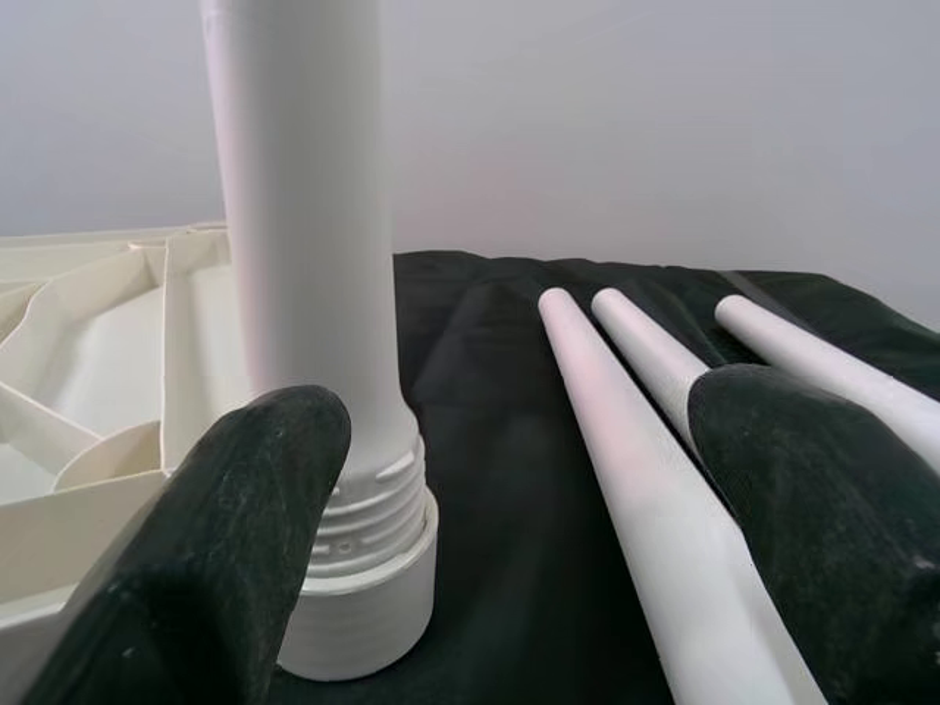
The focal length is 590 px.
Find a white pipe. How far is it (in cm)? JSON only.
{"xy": [291, 62], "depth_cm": 11.4}
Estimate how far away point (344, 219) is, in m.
0.125
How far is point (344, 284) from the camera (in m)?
0.129
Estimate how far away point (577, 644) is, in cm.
17.3
